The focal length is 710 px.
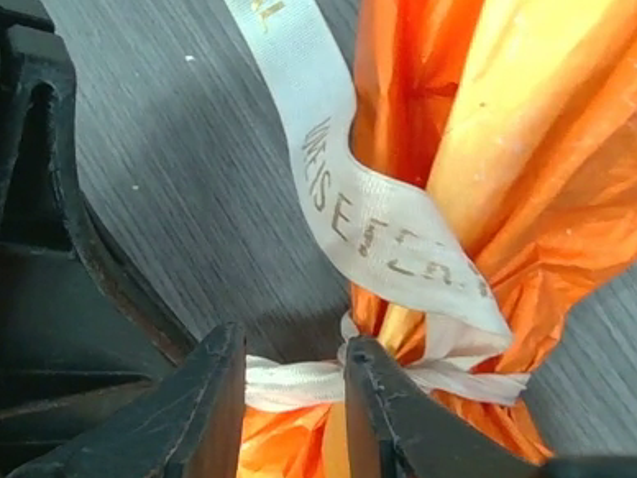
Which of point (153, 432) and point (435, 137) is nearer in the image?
point (153, 432)

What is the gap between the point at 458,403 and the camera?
0.196 meters

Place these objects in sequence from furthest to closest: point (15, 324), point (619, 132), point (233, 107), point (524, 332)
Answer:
point (233, 107)
point (524, 332)
point (619, 132)
point (15, 324)

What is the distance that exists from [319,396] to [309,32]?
11.3cm

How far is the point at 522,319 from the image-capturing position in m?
0.192

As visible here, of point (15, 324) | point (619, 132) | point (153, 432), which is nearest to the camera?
point (153, 432)

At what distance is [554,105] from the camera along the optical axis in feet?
0.561

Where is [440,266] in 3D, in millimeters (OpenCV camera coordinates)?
(30, 7, 175)

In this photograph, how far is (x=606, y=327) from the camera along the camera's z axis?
0.211m

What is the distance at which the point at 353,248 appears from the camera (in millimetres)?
183

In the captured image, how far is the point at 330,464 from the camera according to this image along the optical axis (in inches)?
7.22

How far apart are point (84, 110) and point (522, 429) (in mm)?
172

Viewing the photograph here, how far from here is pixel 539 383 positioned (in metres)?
0.214

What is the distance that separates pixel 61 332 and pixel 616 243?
0.460ft

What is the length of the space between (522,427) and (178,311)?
11.3 cm

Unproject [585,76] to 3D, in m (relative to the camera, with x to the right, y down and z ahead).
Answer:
(0.063, -0.038, 0.169)

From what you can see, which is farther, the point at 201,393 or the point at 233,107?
the point at 233,107

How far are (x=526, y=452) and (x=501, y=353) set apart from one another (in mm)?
33

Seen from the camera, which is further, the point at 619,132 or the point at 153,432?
the point at 619,132

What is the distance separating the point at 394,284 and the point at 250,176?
0.238 feet

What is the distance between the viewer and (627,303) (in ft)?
0.689

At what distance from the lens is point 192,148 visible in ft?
0.758

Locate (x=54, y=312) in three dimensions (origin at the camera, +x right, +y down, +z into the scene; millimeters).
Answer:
(-57, 16, 151)
